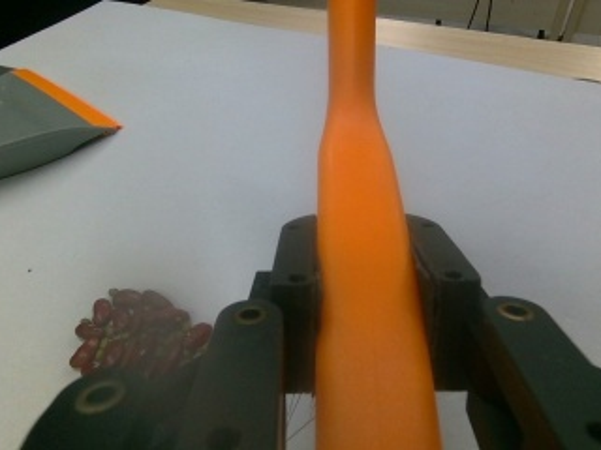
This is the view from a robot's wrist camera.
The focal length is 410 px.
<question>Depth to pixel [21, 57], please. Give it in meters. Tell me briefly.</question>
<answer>Approximately 0.431 metres.</answer>
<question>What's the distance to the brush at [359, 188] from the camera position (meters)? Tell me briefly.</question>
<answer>0.093 metres.</answer>
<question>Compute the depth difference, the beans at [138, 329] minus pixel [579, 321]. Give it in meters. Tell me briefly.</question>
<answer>0.027 metres, approximately.</answer>
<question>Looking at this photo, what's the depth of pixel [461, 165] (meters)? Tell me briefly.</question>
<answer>0.231 metres.</answer>
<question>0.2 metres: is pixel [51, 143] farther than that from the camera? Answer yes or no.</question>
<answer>Yes.</answer>
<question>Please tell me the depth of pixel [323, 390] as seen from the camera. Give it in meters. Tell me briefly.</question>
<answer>About 0.070 metres from the camera.</answer>
